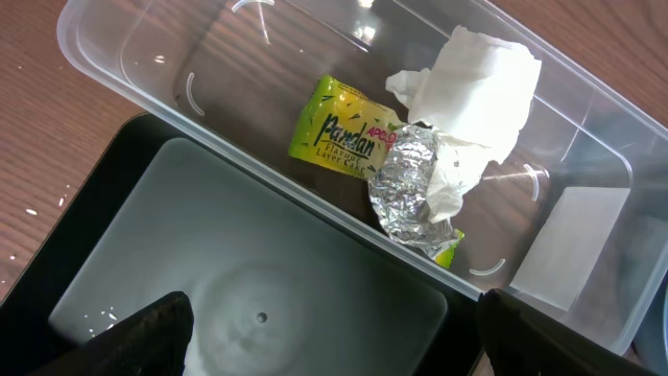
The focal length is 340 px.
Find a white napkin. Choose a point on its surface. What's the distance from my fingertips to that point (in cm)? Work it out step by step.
Where the fingertips would meet: at (333, 308), depth: about 9.5 cm
White napkin: at (472, 97), depth: about 19.9 cm
Ahead = object depth - fingertip depth = 19.9 - 9.5 = 10.4 cm
Right of the fingertips: about 8.1 cm
Down from the fingertips: about -8.7 cm
Straight-line distance = sqrt(ahead^2 + right^2 + down^2) = sqrt(10.4^2 + 8.1^2 + (-8.7)^2) = 15.8 cm
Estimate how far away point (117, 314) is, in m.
0.23
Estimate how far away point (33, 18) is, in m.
0.23
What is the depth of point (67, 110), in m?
0.23
